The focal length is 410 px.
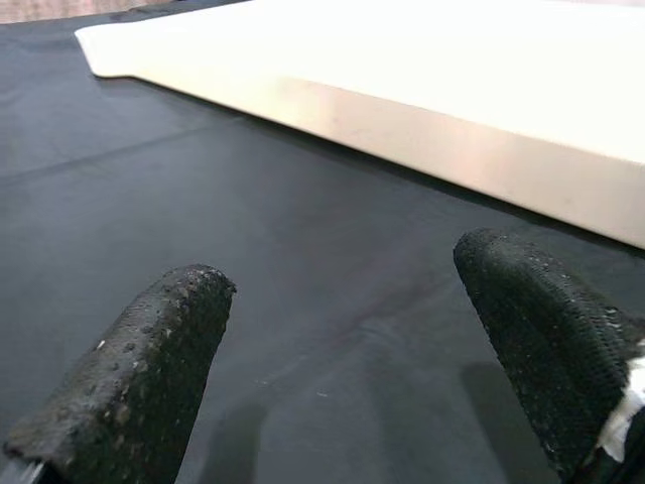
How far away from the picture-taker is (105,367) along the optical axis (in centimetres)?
6.1

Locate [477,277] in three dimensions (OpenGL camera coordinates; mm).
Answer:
(35, -9, -92)

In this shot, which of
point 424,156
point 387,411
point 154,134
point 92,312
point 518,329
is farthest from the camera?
point 154,134

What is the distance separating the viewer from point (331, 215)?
0.22 meters

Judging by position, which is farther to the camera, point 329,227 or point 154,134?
point 154,134

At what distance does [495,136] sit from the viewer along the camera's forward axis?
0.19m

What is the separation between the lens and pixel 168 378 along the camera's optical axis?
7.0 cm

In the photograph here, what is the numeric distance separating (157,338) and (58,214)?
0.20 m

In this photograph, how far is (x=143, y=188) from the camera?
244 millimetres

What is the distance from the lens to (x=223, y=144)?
282 millimetres

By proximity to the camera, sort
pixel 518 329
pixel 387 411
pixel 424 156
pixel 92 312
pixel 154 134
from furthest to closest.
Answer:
pixel 154 134, pixel 424 156, pixel 92 312, pixel 387 411, pixel 518 329

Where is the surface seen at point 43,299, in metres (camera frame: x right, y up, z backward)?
(-0.120, -0.026, -0.174)

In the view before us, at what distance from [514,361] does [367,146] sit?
181mm

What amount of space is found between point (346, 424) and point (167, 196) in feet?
0.55

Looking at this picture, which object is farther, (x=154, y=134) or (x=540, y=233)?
(x=154, y=134)

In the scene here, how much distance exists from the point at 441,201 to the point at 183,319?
0.17 meters

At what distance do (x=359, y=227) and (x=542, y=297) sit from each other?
0.458 feet

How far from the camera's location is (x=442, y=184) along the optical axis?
0.23 m

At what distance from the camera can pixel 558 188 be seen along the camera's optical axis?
182 millimetres

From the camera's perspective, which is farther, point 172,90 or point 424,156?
point 172,90

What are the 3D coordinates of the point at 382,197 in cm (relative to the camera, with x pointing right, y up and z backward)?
(3.3, 2.4, -22.8)

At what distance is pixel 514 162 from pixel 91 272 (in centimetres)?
20.4

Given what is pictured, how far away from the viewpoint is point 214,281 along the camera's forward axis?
0.09 meters
